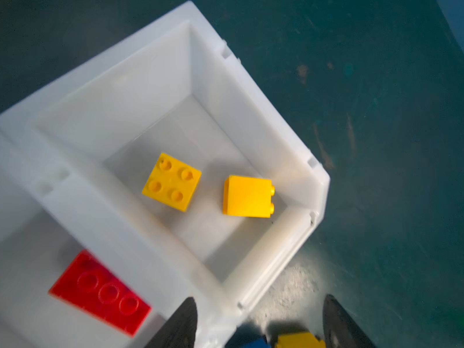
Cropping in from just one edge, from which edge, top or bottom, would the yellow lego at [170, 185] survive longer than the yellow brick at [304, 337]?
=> Bottom.
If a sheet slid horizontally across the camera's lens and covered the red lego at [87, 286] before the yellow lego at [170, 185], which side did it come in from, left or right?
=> Left.
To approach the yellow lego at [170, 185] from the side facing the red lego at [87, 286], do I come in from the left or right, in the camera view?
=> Left.
